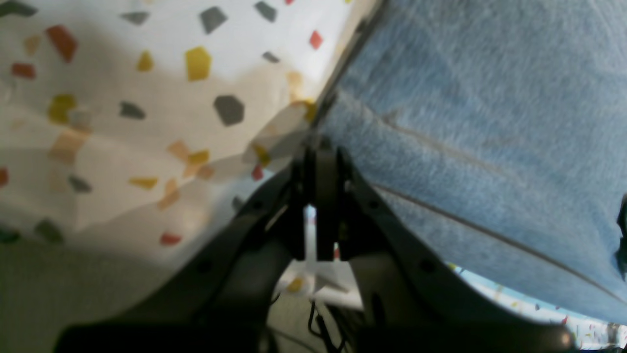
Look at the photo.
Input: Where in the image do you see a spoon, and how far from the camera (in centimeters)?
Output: Not in the image
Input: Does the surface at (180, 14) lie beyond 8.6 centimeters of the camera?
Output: Yes
